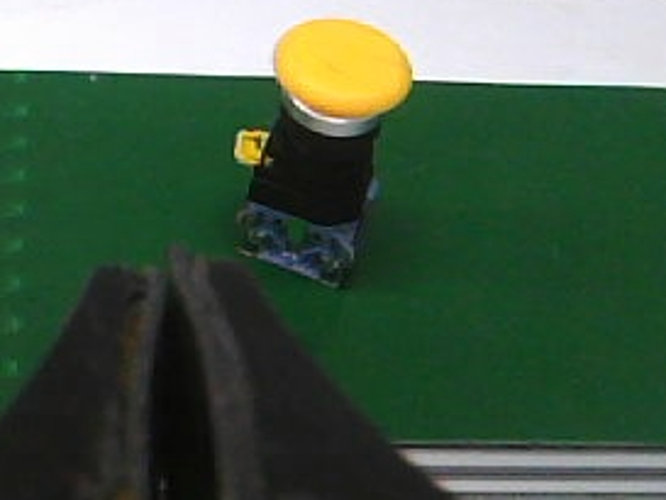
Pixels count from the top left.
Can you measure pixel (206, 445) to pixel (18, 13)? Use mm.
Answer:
474 millimeters
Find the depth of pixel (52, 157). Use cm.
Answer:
38.3 centimeters
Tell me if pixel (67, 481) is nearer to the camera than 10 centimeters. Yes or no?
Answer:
yes
